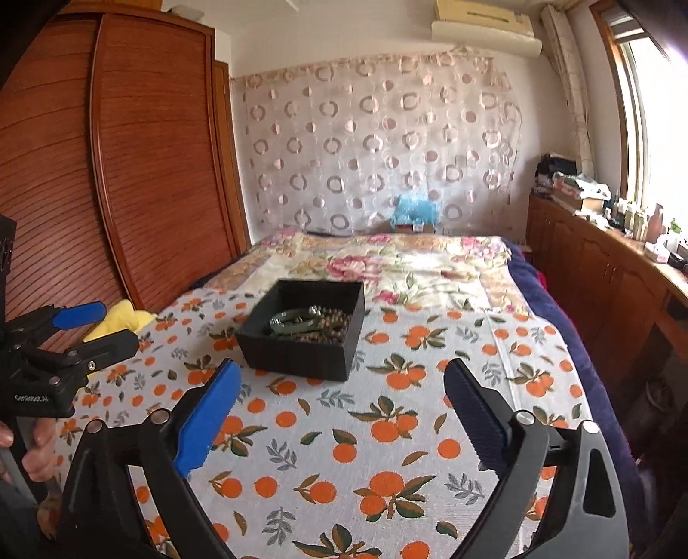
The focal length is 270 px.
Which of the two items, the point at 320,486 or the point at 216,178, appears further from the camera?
the point at 216,178

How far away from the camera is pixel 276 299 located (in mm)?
369

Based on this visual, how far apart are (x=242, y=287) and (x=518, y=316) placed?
0.95 metres

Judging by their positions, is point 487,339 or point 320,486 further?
point 487,339

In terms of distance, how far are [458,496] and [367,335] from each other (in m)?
0.23

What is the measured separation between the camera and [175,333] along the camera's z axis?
378mm

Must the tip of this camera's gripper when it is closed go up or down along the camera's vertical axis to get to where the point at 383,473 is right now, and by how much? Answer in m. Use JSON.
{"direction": "down", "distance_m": 0.118}

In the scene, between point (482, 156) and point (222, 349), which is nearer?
point (222, 349)

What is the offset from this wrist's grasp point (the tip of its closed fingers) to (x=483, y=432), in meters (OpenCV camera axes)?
(0.046, 0.011, -0.059)

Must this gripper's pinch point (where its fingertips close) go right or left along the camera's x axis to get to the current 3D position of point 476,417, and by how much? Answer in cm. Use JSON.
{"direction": "right", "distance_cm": 4.6}

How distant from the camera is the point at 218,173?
46.97 inches

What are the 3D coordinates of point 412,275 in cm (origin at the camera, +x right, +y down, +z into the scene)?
(28.7, -5.8, 107.2)

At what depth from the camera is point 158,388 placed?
0.893 ft

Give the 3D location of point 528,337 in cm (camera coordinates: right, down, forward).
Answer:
(25.2, 6.5, 29.2)

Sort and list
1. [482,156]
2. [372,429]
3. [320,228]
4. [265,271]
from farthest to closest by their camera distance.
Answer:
1. [320,228]
2. [482,156]
3. [265,271]
4. [372,429]

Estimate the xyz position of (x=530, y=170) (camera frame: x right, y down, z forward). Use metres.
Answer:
(1.493, -0.947, 1.557)

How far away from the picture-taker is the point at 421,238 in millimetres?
1373

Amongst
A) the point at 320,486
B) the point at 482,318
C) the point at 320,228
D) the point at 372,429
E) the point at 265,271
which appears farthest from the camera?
the point at 320,228

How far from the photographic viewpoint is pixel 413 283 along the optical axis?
3.318ft

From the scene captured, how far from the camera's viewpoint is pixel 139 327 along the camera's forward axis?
56.9cm

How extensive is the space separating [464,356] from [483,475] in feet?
0.50

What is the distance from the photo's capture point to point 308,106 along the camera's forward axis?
1733 millimetres

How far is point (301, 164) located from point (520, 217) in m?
1.86

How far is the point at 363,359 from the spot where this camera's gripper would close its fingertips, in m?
0.18

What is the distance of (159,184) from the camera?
2.744 ft

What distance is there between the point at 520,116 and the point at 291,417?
233.3 cm

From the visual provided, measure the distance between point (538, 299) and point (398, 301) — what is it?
569 mm
